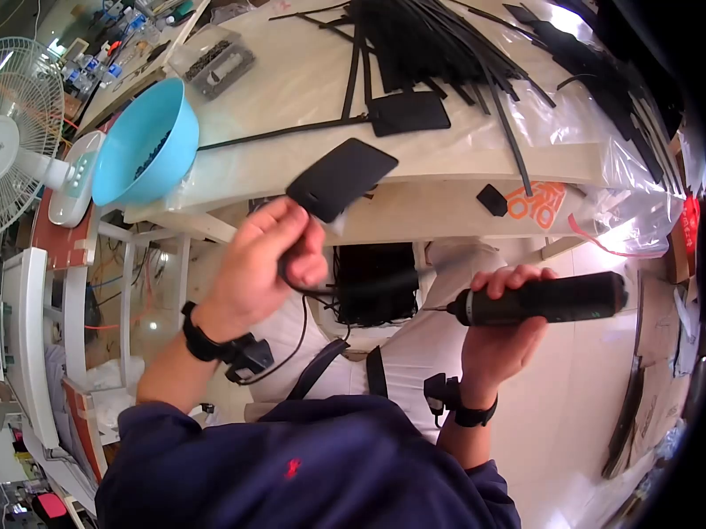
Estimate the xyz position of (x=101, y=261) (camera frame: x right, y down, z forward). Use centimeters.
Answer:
(-175.2, -1.4, 130.0)

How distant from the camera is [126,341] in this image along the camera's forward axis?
960 millimetres

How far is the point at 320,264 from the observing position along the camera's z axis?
0.24 metres

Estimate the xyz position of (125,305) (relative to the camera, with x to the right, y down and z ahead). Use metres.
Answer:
(-1.121, 0.216, 0.988)

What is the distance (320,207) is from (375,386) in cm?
35.1

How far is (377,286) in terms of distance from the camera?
888 mm

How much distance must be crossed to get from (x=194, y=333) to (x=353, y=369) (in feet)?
1.05

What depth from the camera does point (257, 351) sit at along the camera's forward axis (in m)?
0.25

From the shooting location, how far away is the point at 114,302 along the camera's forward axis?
1251 millimetres

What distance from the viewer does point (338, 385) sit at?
45.4 centimetres

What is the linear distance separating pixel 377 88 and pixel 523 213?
1.696 feet

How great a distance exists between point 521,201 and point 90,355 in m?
2.49

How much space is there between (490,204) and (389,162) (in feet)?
1.65

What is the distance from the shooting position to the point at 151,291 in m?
1.21

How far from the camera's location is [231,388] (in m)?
1.09

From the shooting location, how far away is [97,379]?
0.80 meters

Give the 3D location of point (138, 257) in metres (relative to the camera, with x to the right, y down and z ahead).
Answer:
(-1.305, -0.040, 1.286)

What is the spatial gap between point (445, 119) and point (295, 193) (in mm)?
214

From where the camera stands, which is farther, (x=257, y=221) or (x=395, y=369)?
(x=395, y=369)
